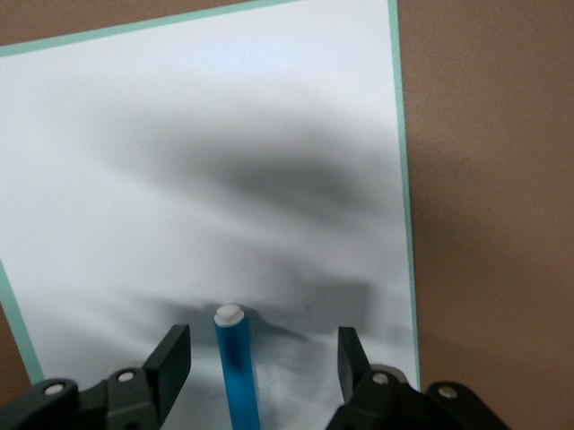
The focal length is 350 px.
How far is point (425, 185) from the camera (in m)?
0.16
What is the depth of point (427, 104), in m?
0.16
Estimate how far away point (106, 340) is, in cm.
19.1
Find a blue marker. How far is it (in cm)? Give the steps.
Location: (237, 367)
Endpoints: (223, 369), (252, 366)
Size in pixels = √((252 - 223)² + (369 - 366)²) = 29 px
Real size ≈ 1.5 cm
Distance from the camera = focal length · real size / size in pixels = 350 · 1.5 / 29 = 18.1 cm
